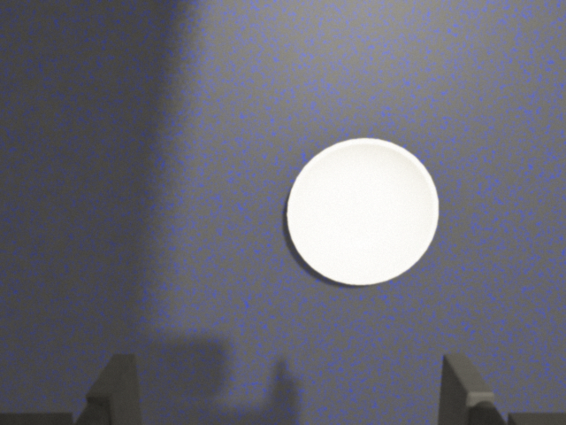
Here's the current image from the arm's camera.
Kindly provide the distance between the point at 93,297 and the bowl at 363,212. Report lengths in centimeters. Looks like 23.9 cm.
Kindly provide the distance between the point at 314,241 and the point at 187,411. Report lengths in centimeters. Looks like 20.0 cm.
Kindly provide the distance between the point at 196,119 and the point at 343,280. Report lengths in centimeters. Looks like 16.7 cm.
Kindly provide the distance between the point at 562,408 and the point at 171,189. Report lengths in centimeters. Looks like 38.7 cm.
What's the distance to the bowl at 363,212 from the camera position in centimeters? Close to 36.8 cm.
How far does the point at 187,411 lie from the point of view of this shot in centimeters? Its depth is about 41.9 cm.
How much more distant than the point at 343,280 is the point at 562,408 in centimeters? 5.4 cm.
